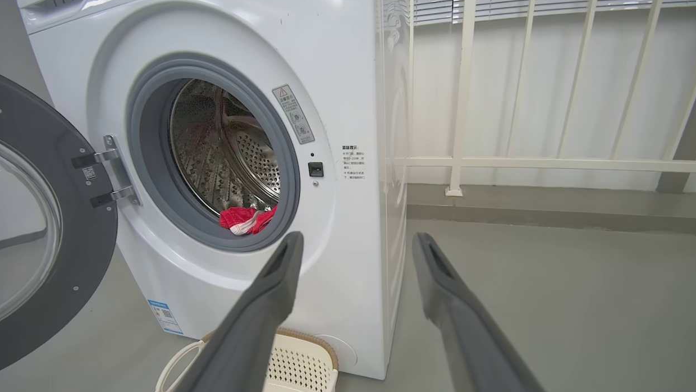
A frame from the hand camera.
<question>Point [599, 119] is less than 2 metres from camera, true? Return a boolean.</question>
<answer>true</answer>
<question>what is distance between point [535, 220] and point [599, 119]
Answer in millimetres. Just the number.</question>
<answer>474</answer>
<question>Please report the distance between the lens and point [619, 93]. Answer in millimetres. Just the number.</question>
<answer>997</answer>
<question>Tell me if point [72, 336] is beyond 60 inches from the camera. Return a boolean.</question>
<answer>false</answer>
